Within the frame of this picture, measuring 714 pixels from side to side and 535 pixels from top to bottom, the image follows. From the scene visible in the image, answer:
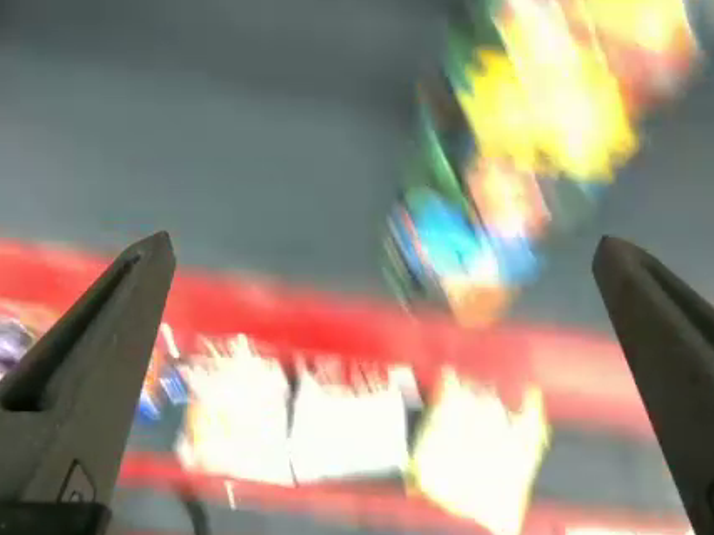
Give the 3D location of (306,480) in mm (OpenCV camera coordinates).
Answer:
(-58, 245, 625)

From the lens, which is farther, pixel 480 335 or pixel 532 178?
pixel 480 335

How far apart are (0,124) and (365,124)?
0.209 m

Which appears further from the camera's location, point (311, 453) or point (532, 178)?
point (311, 453)

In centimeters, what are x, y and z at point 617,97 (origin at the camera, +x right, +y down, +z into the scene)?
(8.1, -5.3, 17.4)

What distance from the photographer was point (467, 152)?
0.650ft

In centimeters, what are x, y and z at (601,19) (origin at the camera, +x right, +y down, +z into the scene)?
(6.7, -6.8, 15.3)

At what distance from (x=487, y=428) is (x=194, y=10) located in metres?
0.531

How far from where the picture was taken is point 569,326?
286mm

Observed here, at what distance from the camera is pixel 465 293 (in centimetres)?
26.6

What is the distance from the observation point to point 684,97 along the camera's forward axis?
40.8cm

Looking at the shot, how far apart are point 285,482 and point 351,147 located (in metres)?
0.437

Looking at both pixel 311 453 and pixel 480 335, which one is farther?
pixel 311 453

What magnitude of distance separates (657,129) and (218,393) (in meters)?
0.500

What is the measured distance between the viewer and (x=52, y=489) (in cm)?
6.9

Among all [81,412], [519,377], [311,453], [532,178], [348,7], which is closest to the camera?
[81,412]

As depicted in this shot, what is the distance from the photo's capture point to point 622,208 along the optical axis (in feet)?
1.091

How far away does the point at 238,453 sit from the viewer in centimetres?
61.2

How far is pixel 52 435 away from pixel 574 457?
0.716 metres

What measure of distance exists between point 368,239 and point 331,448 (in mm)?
407

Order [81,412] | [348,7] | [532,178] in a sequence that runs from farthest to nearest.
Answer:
[348,7], [532,178], [81,412]

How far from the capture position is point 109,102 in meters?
0.323

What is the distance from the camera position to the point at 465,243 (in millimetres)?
232
